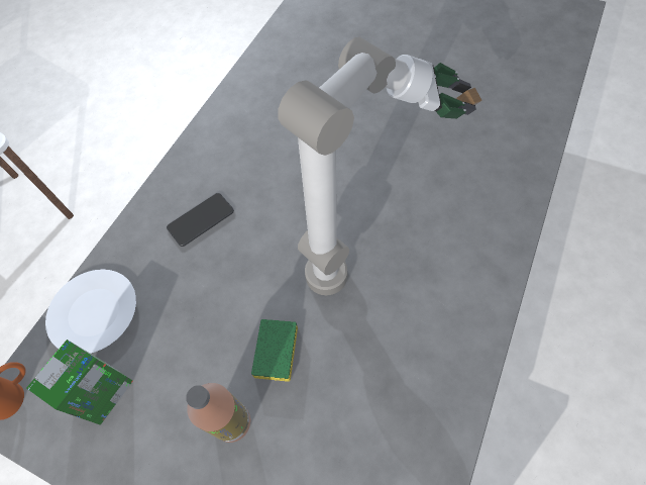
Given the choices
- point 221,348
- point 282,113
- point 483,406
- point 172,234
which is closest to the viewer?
point 282,113

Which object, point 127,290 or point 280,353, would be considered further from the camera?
point 127,290

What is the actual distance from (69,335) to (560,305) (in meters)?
1.522

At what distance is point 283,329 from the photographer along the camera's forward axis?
0.904m

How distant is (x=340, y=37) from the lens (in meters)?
1.342

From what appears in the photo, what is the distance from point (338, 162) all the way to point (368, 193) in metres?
0.114

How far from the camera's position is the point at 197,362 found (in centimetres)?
91.1

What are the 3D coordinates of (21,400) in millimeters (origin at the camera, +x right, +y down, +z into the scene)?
(-559, 293, 890)

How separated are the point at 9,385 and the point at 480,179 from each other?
1.026 m

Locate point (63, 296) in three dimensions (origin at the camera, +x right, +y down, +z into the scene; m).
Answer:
(-0.532, 0.111, 0.983)

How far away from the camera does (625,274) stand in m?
1.723

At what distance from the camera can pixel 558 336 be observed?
1626mm

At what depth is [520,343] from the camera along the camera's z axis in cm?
162.4

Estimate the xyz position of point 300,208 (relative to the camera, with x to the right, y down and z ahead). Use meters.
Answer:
(-0.051, -0.075, 1.069)

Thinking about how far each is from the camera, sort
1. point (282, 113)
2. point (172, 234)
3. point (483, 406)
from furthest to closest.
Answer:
point (172, 234), point (483, 406), point (282, 113)

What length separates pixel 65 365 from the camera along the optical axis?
30.21 inches

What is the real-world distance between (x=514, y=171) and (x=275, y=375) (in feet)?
2.266

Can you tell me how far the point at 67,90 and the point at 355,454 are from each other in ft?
7.624

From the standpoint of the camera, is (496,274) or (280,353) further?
(496,274)

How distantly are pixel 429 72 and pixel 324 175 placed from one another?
0.319 metres

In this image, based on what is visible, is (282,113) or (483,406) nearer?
(282,113)

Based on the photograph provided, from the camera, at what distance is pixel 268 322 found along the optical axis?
0.912m

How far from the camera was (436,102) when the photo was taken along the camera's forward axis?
85.6 cm
